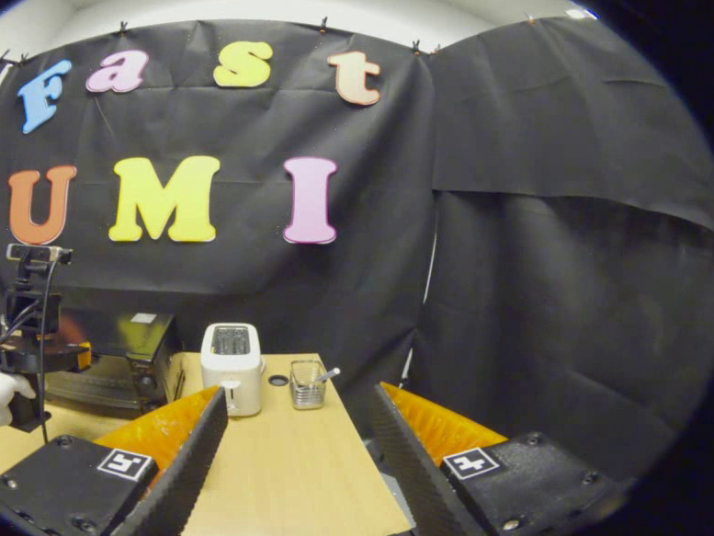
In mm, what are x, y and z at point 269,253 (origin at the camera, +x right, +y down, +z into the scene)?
(-272, -53, 891)

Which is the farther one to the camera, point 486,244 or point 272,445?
point 486,244

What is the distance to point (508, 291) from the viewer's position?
0.761m

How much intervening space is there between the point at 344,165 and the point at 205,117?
1.644 feet

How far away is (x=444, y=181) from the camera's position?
99.8 centimetres

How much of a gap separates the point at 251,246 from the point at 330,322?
403mm

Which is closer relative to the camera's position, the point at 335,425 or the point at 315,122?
the point at 335,425

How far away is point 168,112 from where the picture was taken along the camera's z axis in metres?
0.689

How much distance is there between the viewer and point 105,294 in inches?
27.18

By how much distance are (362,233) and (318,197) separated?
205 millimetres

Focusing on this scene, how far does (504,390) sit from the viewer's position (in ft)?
2.359

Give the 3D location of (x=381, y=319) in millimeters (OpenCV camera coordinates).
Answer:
(98, 216, 1086)

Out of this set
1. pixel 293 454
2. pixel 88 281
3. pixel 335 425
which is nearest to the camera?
pixel 293 454

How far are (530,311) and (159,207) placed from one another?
3.744 ft

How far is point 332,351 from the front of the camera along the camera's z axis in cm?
104.1

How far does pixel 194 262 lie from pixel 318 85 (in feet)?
2.752

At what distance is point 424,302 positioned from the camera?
3.709ft

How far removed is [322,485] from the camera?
15.36 inches

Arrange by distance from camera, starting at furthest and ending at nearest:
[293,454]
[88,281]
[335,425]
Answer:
1. [88,281]
2. [335,425]
3. [293,454]

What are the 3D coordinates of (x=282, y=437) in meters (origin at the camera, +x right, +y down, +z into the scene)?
(-0.137, 0.409, 0.515)

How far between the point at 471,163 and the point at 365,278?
58.7cm

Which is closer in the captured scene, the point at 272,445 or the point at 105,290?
the point at 272,445

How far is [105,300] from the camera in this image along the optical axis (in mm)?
693
